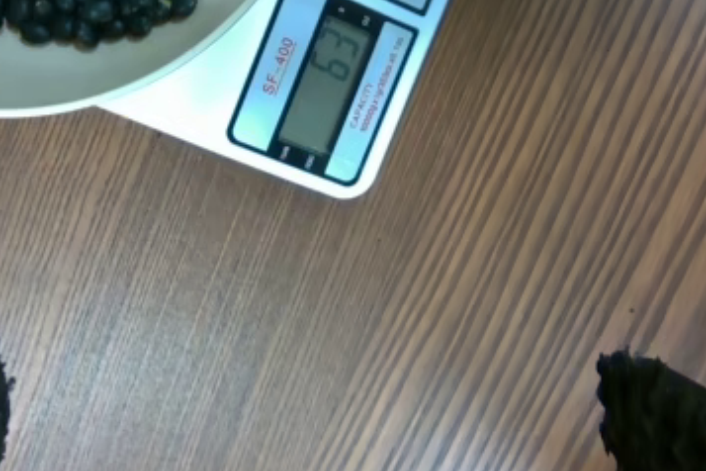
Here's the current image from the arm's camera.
sideways move to the scale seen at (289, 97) (cm; positive means right): -1.2
